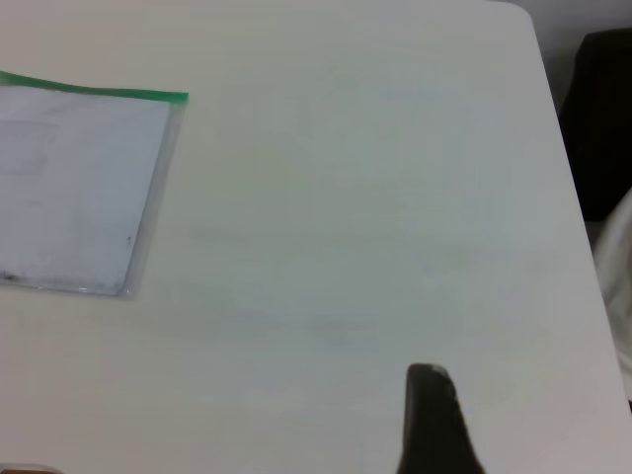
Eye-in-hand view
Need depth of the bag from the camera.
55.6 cm
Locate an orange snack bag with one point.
I can't spot any orange snack bag.
